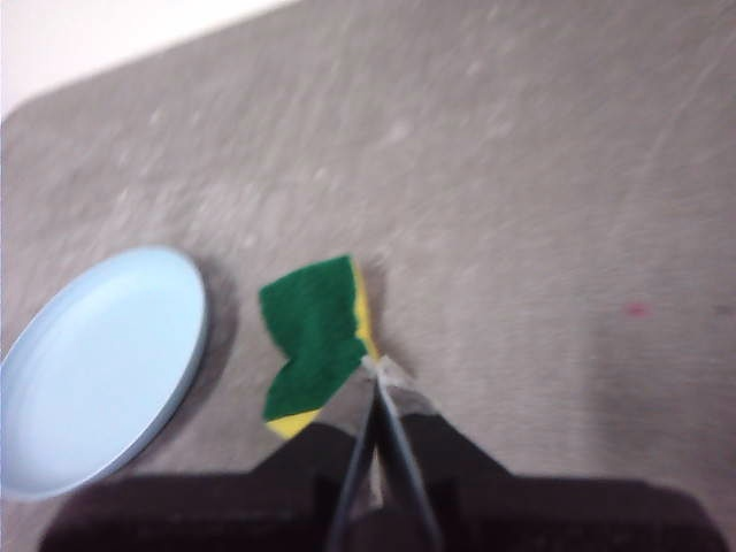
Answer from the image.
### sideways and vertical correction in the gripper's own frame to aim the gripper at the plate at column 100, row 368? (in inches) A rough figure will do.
Left: 8 inches, then down: 6 inches.

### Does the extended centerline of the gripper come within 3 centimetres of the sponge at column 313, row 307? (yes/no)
No.

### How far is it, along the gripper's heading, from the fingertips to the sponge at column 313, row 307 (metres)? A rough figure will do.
0.17 metres.

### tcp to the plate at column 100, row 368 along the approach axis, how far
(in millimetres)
239 millimetres.

